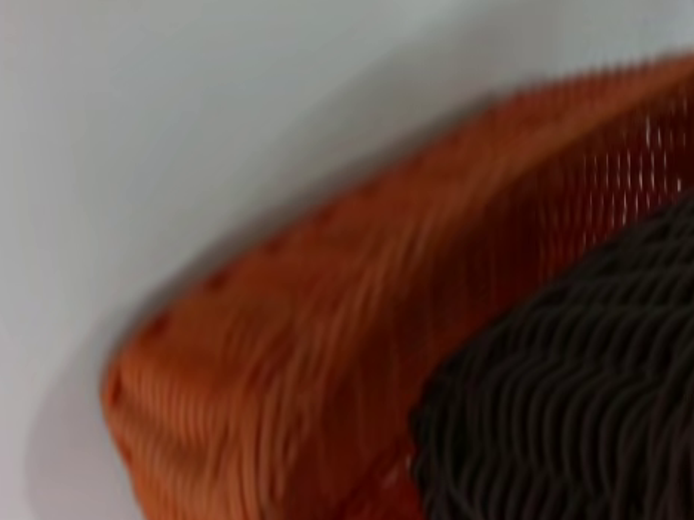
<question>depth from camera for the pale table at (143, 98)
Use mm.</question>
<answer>About 253 mm from the camera.</answer>
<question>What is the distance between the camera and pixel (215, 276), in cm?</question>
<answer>That's 28.4 cm.</answer>
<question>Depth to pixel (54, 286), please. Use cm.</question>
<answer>That's 25.1 cm.</answer>
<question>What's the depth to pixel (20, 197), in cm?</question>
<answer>23.5 cm from the camera.</answer>
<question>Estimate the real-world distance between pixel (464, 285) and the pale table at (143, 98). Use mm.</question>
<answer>About 190 mm.</answer>
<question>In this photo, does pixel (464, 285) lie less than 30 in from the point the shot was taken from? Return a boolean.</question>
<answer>true</answer>
